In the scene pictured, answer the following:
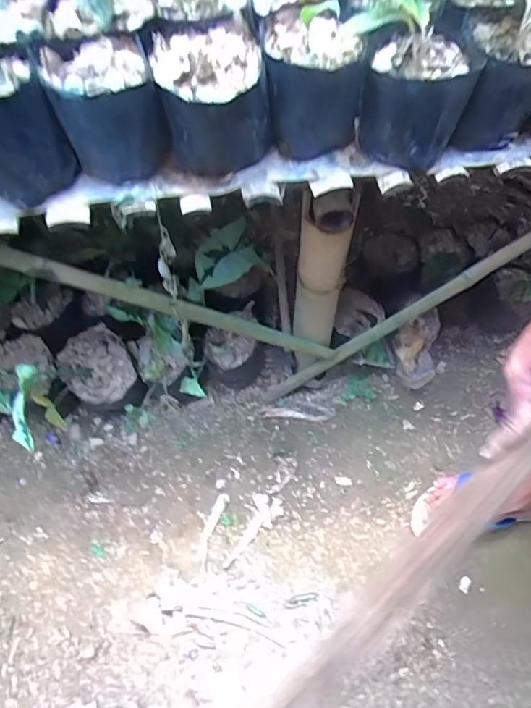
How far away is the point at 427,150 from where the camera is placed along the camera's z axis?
0.46 m

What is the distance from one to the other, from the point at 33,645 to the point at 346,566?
0.51 metres

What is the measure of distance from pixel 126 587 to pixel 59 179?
64.0cm

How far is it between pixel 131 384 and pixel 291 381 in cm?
28.8

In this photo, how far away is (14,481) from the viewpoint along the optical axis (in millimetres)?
875

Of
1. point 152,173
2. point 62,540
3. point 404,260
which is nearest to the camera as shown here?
point 152,173

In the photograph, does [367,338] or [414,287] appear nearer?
[367,338]

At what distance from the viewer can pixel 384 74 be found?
0.42 metres

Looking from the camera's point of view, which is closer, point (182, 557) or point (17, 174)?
point (17, 174)

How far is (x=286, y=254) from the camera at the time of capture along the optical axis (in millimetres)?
879

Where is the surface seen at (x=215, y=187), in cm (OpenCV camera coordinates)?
(-4.8, -16.1, 46.4)

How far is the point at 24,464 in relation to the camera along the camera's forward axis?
88.3cm

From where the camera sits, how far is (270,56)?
0.41 metres

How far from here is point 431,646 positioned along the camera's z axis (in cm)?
76.0

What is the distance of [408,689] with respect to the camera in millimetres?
732

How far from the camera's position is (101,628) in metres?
0.76

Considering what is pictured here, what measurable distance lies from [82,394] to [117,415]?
121 mm

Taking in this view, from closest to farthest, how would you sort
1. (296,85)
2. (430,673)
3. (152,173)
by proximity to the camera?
(296,85) < (152,173) < (430,673)

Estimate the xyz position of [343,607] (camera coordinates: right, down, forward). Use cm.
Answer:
(12.6, 40.7, 77.6)

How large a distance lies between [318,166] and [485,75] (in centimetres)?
16.0

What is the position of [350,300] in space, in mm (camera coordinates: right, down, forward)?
(159, -101, 903)

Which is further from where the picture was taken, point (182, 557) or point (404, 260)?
point (404, 260)

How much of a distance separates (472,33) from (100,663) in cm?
93.1
